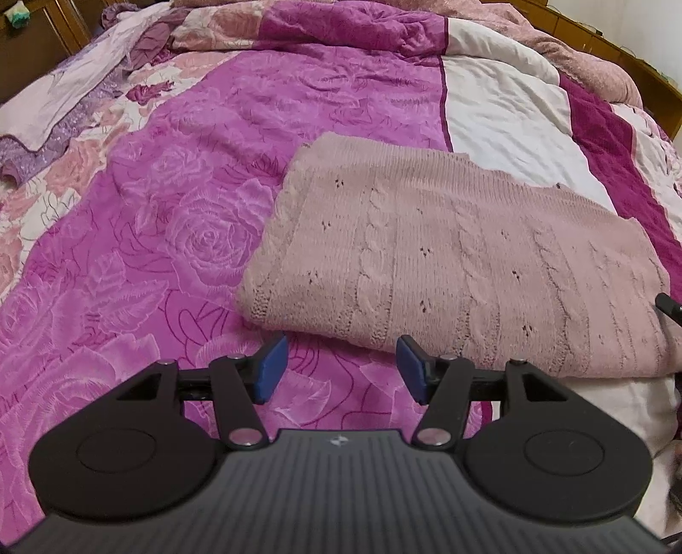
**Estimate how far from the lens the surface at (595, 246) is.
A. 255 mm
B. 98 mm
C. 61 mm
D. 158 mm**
A.

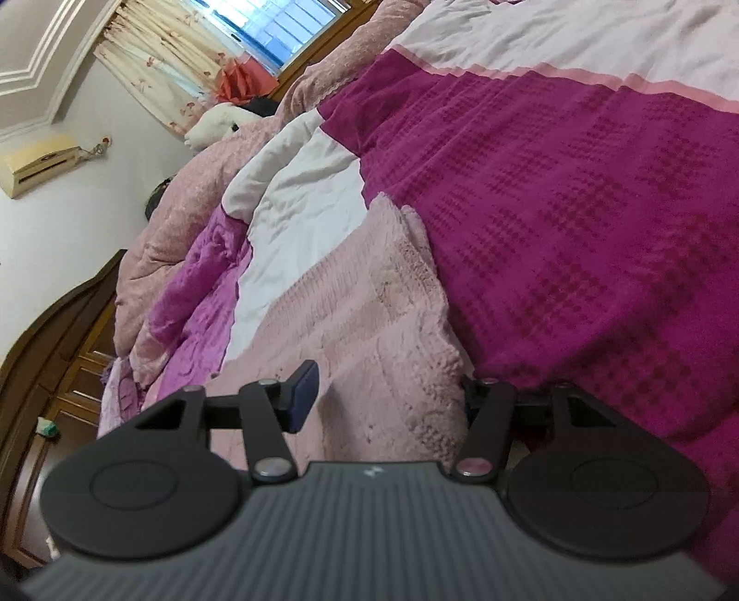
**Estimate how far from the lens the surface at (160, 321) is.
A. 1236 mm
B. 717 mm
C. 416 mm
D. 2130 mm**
B.

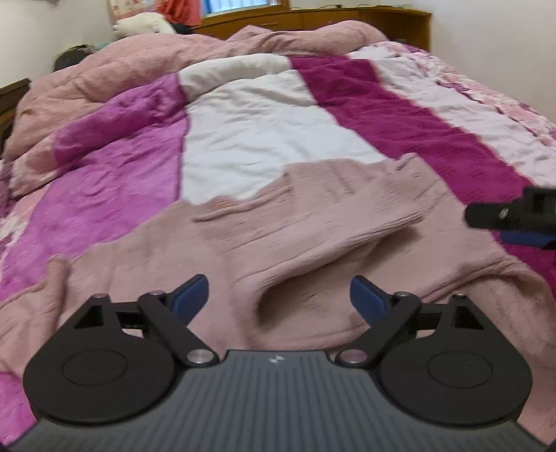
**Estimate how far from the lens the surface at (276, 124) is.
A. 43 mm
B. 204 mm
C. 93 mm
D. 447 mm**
D.

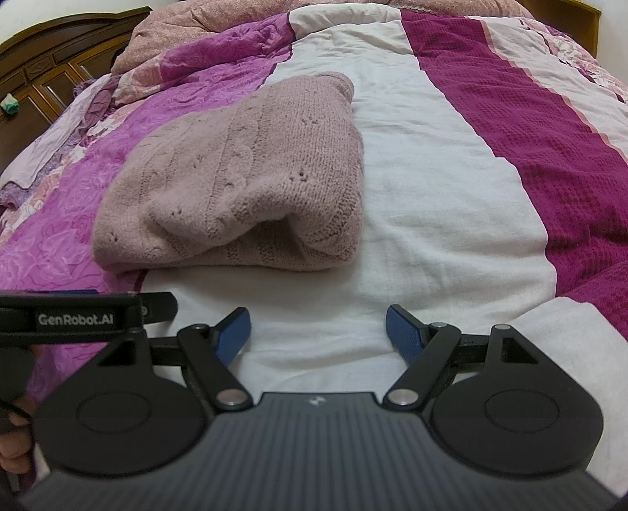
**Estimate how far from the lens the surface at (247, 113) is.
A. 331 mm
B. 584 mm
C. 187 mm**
C.

